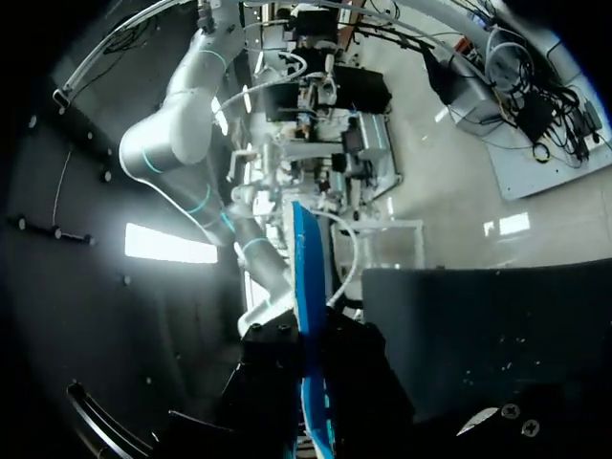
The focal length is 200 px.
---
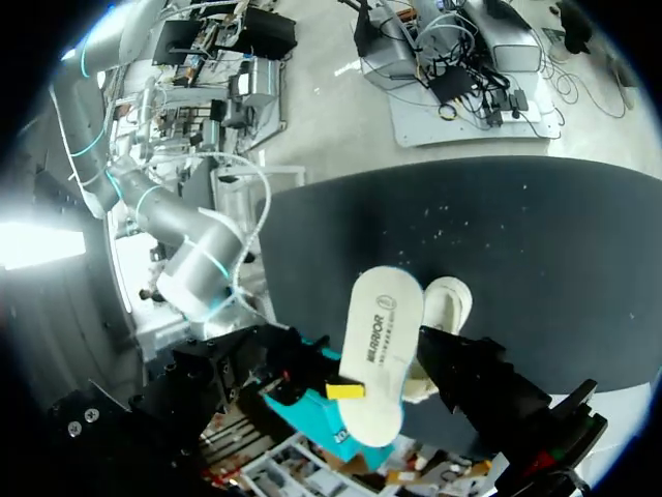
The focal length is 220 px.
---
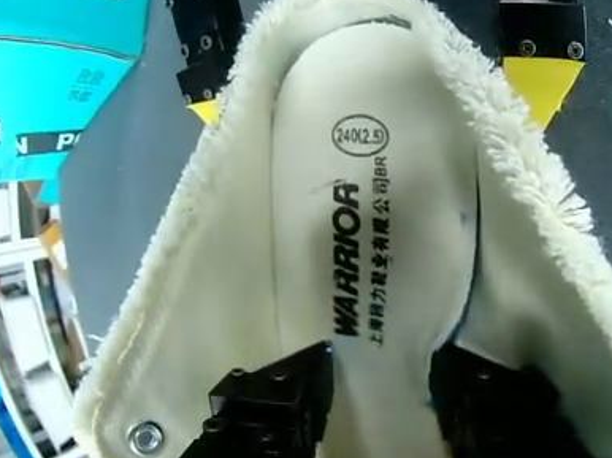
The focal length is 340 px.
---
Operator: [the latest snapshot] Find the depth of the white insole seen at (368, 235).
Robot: 97 millimetres.
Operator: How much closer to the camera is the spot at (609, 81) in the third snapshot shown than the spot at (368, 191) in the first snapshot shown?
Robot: 2119 millimetres.
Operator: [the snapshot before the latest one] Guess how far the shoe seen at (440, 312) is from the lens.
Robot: 314 millimetres.
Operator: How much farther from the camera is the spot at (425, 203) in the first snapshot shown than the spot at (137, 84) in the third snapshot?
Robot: 1096 millimetres.
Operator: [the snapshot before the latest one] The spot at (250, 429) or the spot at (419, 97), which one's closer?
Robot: The spot at (419, 97).
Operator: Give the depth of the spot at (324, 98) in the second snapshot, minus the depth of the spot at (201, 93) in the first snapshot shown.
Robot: 982 millimetres.
